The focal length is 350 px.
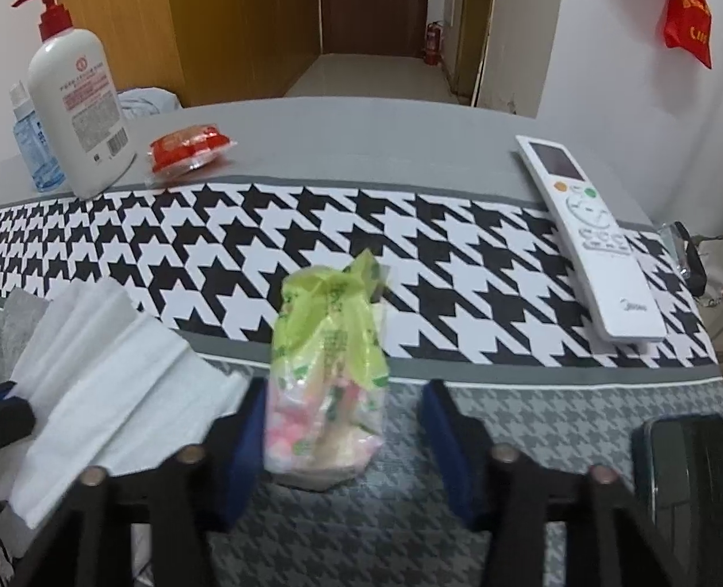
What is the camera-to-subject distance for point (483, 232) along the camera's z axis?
0.197m

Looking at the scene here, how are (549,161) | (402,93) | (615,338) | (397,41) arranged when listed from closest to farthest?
(615,338), (549,161), (402,93), (397,41)

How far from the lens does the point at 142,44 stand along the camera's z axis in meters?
0.892

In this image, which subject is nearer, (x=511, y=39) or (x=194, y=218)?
(x=194, y=218)

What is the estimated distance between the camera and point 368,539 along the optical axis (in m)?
0.101

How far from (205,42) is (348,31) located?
2.359 meters

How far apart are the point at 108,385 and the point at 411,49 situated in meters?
3.781

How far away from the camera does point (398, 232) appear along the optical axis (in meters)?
0.194

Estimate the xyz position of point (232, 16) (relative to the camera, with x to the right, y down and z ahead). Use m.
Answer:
(-0.608, -1.351, 1.226)

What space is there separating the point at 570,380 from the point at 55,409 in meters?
0.230

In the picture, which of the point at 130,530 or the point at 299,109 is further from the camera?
the point at 299,109

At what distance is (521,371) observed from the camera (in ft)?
0.466

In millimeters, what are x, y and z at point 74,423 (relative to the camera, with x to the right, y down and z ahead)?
(-117, 54, 101)

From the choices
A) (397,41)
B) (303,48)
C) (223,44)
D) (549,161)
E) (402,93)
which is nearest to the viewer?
(549,161)

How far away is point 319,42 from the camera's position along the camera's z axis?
286.8 cm

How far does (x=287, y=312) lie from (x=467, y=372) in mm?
79

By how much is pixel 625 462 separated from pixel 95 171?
39.4cm

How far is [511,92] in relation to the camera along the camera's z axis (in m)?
1.158

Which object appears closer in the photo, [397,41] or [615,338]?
[615,338]

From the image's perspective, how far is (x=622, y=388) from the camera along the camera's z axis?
0.134 m

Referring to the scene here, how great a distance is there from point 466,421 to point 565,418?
0.228 ft

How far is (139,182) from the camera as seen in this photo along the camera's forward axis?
9.27 inches

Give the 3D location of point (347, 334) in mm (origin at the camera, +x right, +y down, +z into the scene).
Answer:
(-5, 14, 117)
